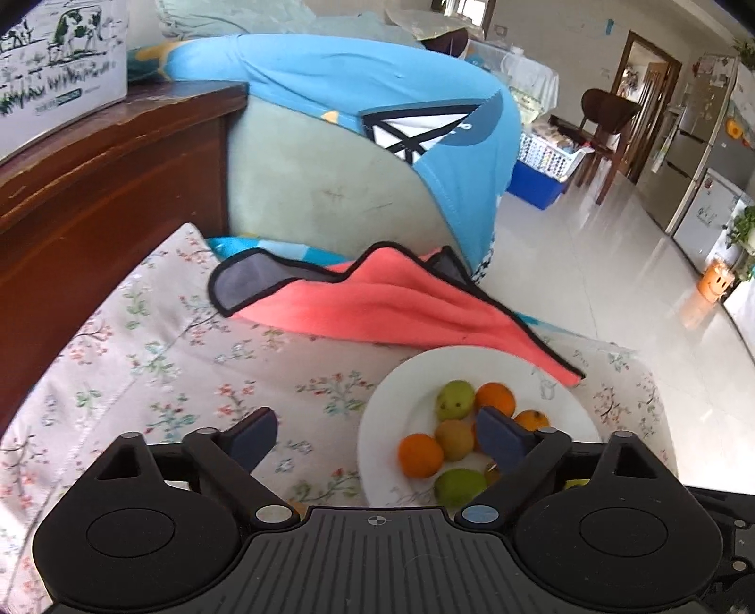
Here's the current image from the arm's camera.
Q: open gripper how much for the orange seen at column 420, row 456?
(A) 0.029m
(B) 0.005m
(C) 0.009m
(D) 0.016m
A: A
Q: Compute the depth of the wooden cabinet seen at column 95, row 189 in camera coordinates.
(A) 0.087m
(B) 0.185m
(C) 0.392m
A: B
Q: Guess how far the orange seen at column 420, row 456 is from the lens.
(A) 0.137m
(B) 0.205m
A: B
